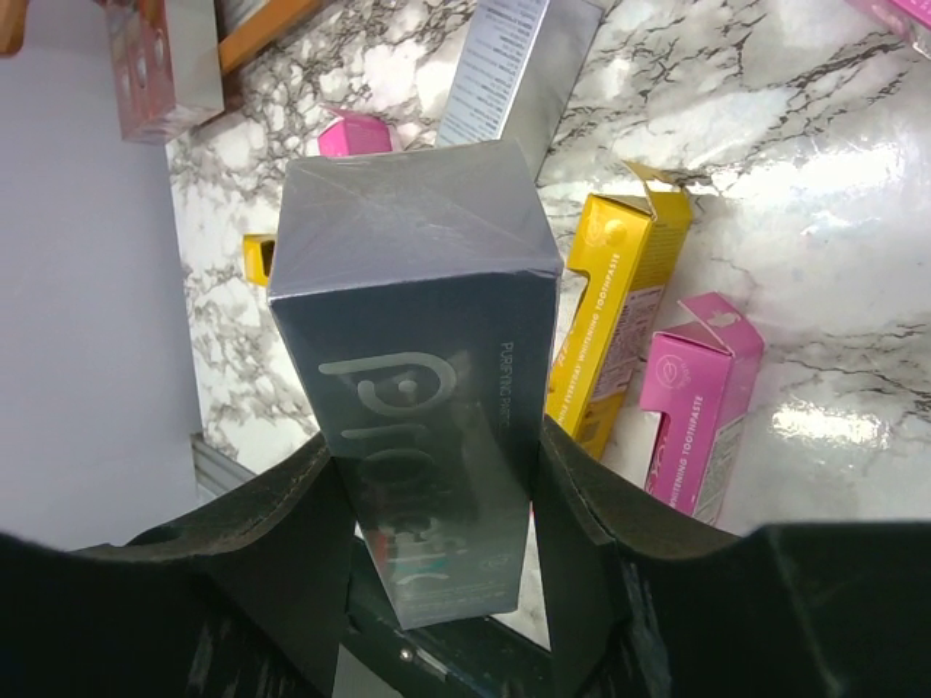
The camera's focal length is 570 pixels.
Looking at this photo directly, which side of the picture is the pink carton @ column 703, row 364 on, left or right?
right
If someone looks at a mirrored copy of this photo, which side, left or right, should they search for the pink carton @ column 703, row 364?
left
